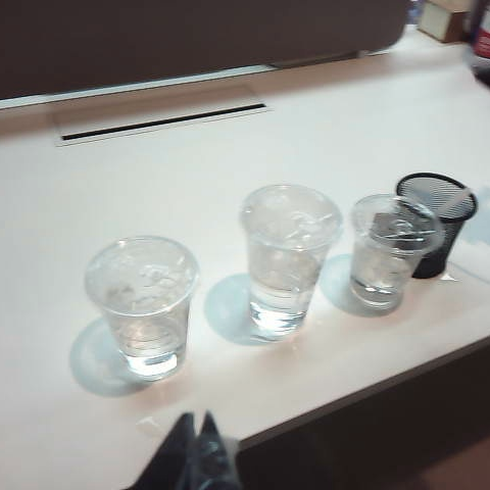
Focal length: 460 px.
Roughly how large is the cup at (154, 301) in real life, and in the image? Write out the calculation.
Physical span: about 13.1 cm
Edges: (120, 240), (184, 354)
Span in the image = sqrt((184 - 120)^2 + (354 - 240)^2) = 131 px
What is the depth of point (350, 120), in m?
0.863
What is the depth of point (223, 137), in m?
0.800
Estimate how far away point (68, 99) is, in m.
0.865
